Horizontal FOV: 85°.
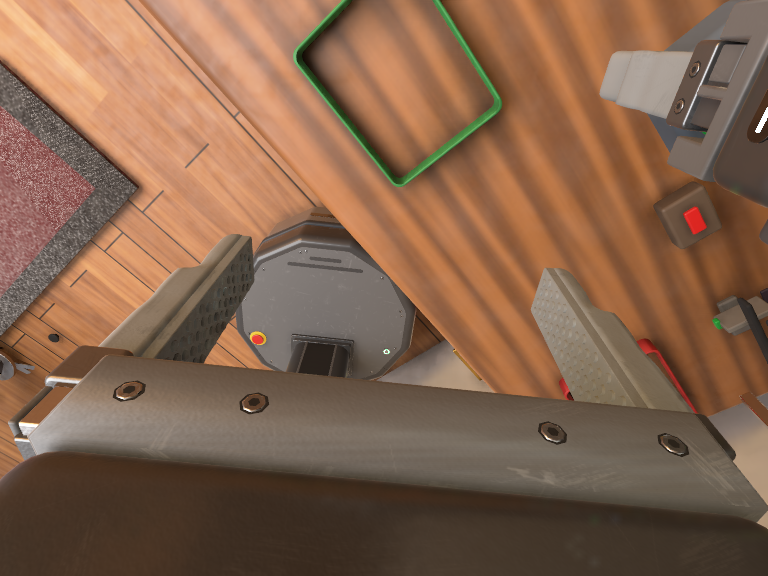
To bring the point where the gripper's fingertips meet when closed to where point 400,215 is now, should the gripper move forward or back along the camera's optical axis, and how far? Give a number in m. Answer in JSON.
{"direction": "forward", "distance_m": 0.314}

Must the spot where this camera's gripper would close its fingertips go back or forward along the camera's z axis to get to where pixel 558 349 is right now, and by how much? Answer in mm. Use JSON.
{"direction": "back", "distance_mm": 24}

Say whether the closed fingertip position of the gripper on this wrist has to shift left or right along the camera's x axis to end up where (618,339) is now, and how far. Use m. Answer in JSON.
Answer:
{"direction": "right", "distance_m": 0.063}

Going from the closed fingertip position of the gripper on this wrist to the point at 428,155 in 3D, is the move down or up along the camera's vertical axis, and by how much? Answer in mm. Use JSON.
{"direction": "up", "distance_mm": 135}

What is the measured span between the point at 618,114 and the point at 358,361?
963mm

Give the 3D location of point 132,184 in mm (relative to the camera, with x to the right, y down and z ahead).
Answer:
(-746, -307, 1241)

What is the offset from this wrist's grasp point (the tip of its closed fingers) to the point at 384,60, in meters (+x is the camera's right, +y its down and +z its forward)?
(-0.004, -0.212, 0.236)

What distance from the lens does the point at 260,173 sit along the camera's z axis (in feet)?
4.05

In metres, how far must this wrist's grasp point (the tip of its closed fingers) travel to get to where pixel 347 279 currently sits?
0.94

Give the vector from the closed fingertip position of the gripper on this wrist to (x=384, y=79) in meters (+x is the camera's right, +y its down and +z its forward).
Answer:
(-0.004, -0.198, 0.244)

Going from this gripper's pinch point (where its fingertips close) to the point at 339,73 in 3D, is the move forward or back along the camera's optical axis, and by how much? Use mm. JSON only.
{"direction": "forward", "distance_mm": 243}

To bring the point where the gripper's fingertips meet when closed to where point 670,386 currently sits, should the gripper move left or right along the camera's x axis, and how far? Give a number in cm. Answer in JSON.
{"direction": "right", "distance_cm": 6.7}

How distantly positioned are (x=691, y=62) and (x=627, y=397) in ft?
0.37

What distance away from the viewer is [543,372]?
58.5 centimetres

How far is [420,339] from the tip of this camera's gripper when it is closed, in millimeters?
1371

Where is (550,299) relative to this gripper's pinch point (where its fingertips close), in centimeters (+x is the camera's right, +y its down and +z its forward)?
(5.5, 1.0, -1.3)

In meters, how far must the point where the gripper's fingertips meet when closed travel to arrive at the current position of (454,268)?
0.35

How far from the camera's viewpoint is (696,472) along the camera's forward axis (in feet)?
0.22

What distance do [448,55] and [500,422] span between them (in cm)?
40.7

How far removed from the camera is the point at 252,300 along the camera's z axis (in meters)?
1.15
